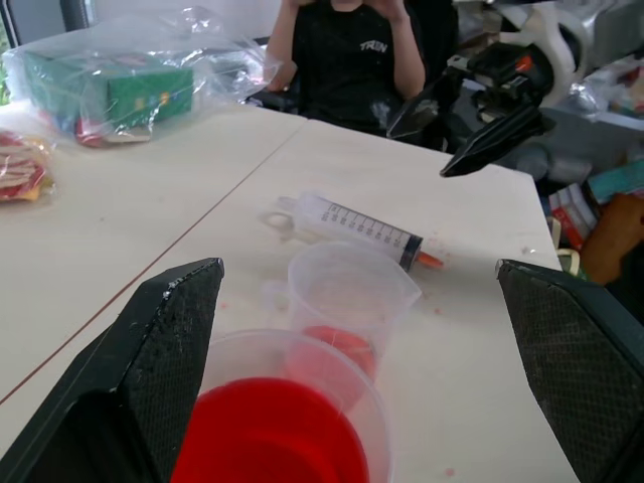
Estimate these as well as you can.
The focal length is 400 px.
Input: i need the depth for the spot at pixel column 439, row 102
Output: Roughly 29.6 cm
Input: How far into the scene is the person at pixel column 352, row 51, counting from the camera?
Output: Roughly 102.7 cm
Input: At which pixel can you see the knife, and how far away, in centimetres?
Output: I can't see the knife here.
